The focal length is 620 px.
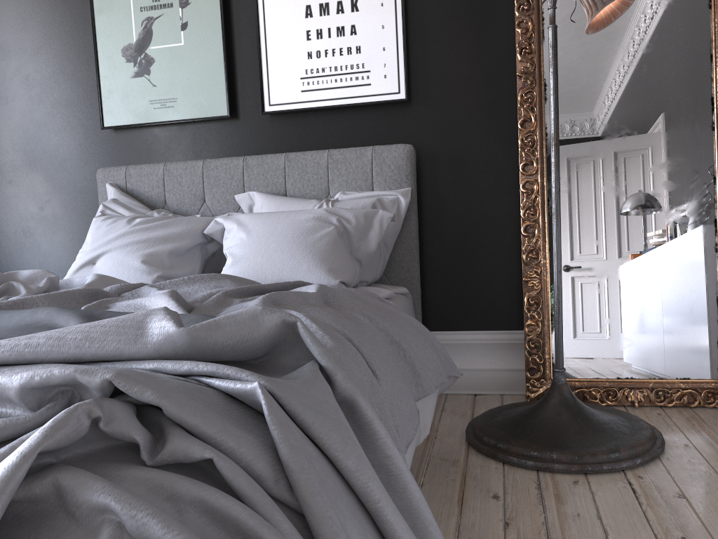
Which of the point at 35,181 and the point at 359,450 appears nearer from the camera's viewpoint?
the point at 359,450

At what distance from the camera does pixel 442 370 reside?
2.20m

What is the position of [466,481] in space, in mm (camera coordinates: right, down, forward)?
(375, 696, 2167)

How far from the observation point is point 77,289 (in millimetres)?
1998

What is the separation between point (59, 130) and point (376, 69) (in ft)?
6.30

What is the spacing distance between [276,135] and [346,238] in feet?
3.07

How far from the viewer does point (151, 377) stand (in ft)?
3.01

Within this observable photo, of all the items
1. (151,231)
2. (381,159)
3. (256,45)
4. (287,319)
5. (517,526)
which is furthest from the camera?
(256,45)

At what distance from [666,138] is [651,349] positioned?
98 centimetres

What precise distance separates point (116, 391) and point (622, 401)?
8.37 ft

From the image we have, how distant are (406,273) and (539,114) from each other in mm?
989

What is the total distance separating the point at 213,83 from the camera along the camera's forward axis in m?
3.36

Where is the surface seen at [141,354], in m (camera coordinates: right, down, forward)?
(-0.37, 0.12, 1.05)

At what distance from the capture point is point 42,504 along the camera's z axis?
0.76 m

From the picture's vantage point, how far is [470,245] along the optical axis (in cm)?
321

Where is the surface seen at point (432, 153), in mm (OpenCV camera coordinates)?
(377, -661, 3200)

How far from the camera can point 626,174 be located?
290 cm

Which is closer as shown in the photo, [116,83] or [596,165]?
[596,165]

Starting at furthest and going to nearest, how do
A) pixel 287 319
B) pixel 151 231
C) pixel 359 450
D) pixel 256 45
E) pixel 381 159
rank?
1. pixel 256 45
2. pixel 381 159
3. pixel 151 231
4. pixel 287 319
5. pixel 359 450

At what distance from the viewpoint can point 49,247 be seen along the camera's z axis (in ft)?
12.3

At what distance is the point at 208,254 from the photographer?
303cm

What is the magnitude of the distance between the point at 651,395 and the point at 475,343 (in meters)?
0.85

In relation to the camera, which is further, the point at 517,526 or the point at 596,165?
the point at 596,165
